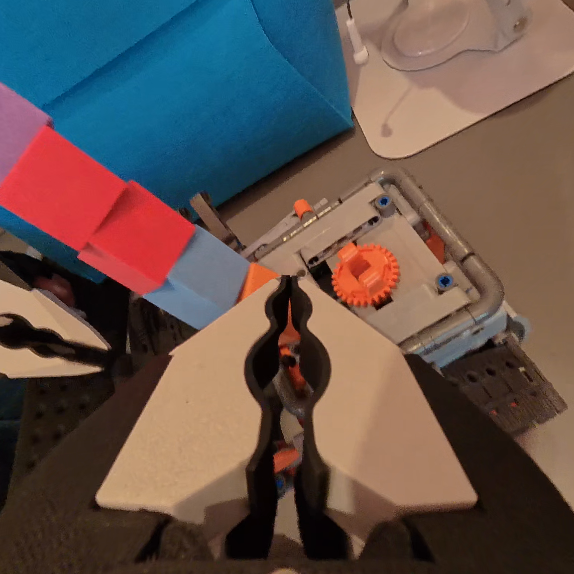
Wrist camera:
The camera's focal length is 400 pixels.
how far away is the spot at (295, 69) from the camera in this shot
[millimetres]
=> 292 mm from the camera.
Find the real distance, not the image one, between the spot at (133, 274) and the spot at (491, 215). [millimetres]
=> Straight line: 244 mm.
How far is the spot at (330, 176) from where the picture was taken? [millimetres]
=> Estimated at 357 mm.
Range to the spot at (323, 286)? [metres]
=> It's roughly 0.189 m from the lens.
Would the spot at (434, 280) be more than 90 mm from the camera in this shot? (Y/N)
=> Y
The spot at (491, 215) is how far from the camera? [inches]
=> I'd say 11.0 in.
